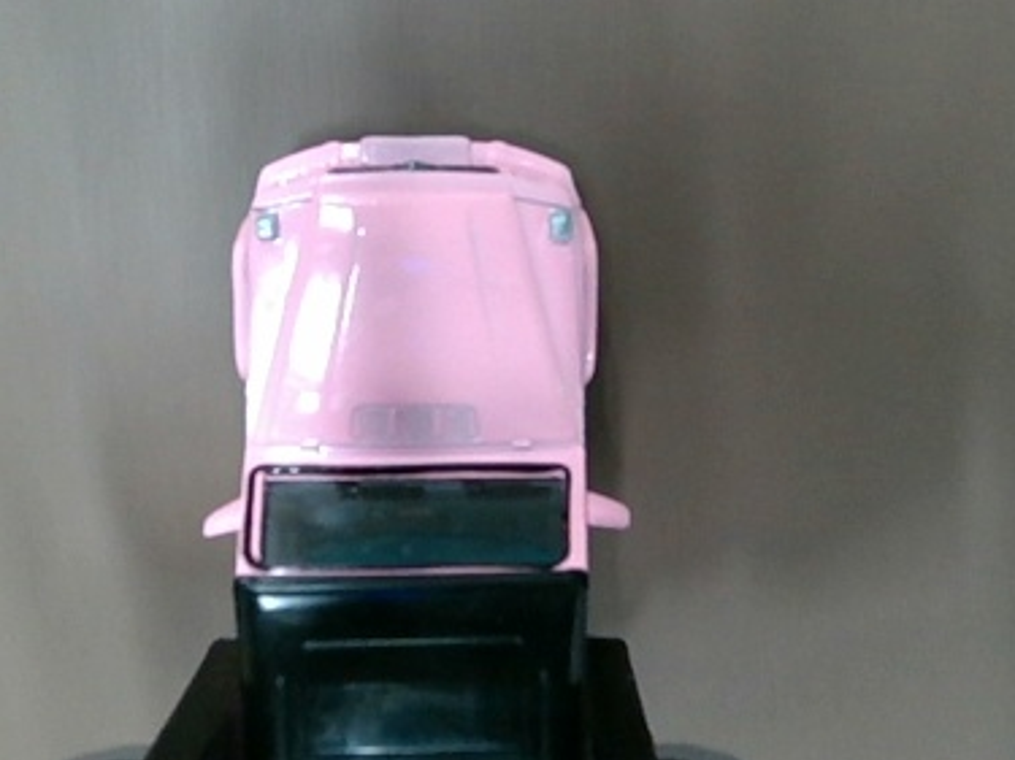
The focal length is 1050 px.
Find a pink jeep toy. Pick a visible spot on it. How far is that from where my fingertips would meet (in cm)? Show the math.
Where the fingertips would meet: at (416, 692), depth ≈ 16.4 cm
Pink jeep toy: at (415, 282), depth ≈ 13.7 cm
Ahead = object depth − fingertip depth = 13.7 − 16.4 = -2.7 cm
Right of the fingertips ≈ 0.2 cm
Down from the fingertips ≈ -6.4 cm
Total distance = √(ahead² + right² + down²) = √((-2.7)² + 0.2² + (-6.4)²) = 6.9 cm
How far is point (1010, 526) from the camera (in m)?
0.173
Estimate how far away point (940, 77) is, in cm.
16.0
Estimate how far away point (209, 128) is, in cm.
15.8
